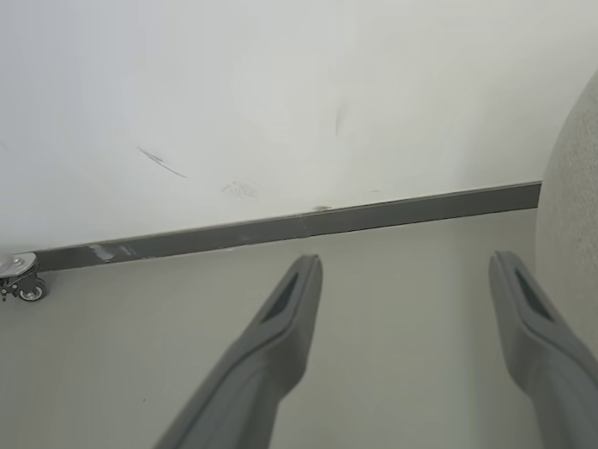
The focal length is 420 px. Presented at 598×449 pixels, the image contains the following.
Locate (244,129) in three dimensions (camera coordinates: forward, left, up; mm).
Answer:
(557, 62, 113)

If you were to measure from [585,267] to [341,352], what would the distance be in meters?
0.34

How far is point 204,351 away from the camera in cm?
59.2

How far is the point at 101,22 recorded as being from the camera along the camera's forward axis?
518 mm

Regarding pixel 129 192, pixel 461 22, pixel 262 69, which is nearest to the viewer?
pixel 461 22

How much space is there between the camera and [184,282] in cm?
72.8

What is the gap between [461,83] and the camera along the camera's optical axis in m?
0.47

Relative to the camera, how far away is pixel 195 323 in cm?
64.5

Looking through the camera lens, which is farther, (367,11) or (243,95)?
(243,95)

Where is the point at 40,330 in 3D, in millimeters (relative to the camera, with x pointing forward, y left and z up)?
(755, 417, -175)

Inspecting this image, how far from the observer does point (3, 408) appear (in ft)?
2.10

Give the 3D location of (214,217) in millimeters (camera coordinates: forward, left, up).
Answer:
(651, 119, 7)

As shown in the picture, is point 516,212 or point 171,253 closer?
point 516,212

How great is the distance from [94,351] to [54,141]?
29.9 cm

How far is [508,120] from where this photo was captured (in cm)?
47.6

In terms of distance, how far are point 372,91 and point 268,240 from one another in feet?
0.91

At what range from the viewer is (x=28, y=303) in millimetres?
813

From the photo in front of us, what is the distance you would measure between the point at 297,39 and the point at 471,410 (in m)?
0.42

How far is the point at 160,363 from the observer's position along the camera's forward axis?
60.6cm

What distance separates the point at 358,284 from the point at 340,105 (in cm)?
23.0

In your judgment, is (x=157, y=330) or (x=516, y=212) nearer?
(x=516, y=212)

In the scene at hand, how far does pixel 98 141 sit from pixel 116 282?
0.26m

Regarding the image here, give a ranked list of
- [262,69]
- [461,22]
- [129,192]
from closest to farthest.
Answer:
[461,22], [262,69], [129,192]
